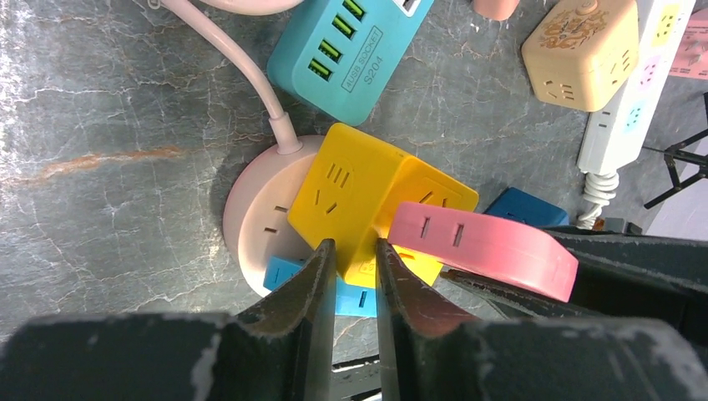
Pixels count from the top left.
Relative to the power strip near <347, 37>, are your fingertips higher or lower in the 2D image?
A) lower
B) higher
A
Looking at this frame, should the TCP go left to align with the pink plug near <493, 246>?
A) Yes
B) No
B
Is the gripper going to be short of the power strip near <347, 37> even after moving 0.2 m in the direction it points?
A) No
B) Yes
A
